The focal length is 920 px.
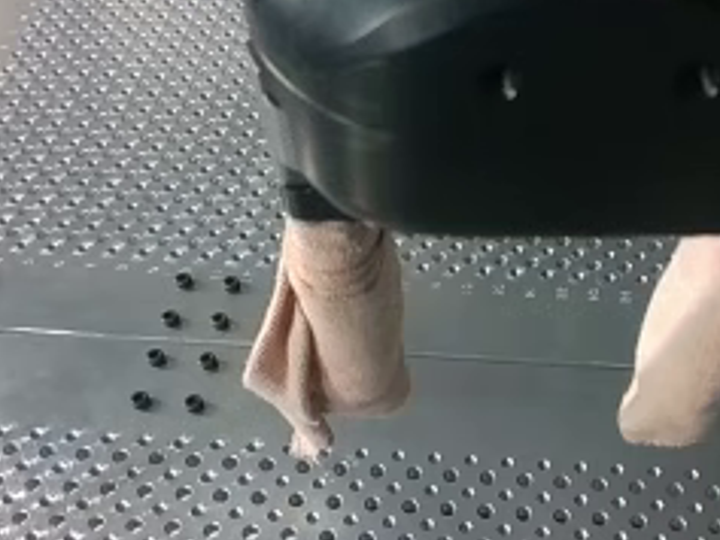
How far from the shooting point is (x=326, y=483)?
0.49 meters

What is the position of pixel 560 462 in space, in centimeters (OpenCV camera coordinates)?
(10.8, 10.5, 48.7)

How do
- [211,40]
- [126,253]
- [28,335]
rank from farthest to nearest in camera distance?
[211,40]
[126,253]
[28,335]

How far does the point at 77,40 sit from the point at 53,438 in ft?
1.24

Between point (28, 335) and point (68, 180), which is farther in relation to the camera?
point (68, 180)

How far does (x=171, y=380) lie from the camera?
0.55 meters

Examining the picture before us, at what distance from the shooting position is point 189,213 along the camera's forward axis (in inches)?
25.24

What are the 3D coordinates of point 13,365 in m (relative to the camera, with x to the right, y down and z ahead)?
(-0.200, 0.057, 0.566)

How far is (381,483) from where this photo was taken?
0.49 meters

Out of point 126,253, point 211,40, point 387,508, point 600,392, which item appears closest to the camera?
point 387,508

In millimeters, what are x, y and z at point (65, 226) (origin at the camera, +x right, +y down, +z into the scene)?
(-192, -28, 642)

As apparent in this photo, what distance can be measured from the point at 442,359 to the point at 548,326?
6.9cm

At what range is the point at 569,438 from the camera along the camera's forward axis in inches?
19.57

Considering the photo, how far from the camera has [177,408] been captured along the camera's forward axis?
53.5 cm

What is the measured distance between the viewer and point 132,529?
0.49 metres

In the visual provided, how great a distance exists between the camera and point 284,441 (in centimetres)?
51.3

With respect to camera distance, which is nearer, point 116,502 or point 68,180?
point 116,502

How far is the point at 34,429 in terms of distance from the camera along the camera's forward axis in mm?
535

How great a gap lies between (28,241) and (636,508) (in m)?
0.42

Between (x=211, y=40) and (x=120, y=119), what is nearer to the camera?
(x=120, y=119)

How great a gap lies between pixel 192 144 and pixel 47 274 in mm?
143

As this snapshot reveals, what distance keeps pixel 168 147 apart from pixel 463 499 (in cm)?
35.1

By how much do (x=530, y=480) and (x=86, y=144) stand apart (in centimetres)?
40.9
